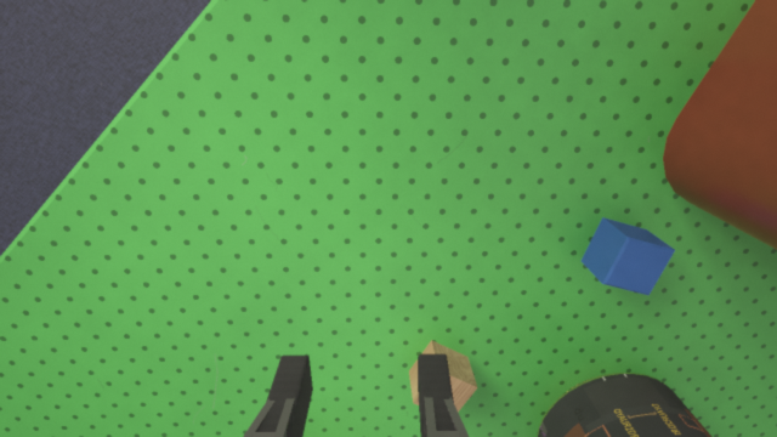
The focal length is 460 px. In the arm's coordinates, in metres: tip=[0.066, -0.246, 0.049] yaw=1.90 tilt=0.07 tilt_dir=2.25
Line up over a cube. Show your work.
Cube: pixel (457, 373)
Spot straight below the gripper: (363, 254)
Offset right in the image ≈ 0.038 m
Offset up in the image ≈ -0.052 m
Image right, in the arm's axes = (cos(yaw), sin(yaw)) = (cos(1.90), sin(1.90)) = (-0.323, 0.946)
Image up, in the arm's axes = (-sin(yaw), cos(yaw)) = (-0.946, -0.323)
Move = offset right × image right + offset up × image up = 0.038 × (-0.323, 0.946) + (-0.052) × (-0.946, -0.323) = (0.037, 0.053) m
New position = tip + move = (0.066, -0.246) + (0.037, 0.053) = (0.103, -0.193) m
Distance to move = √(0.037² + 0.053²) = 0.065 m
Lined up before the move (within 0.02 m)? 0.065 ≥ 0.02, so no
